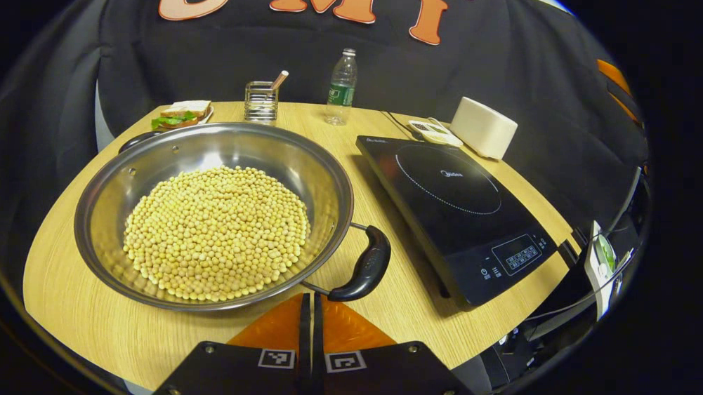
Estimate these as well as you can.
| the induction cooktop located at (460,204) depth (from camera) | 290 mm |
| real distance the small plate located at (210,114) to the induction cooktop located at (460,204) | 586 mm |
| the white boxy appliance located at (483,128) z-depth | 584 mm |
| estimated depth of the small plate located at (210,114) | 448 mm |
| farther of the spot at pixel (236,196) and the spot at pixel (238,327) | the spot at pixel (236,196) |
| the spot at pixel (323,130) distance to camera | 512 mm |
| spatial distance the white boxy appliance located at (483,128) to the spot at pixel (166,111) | 863 mm |
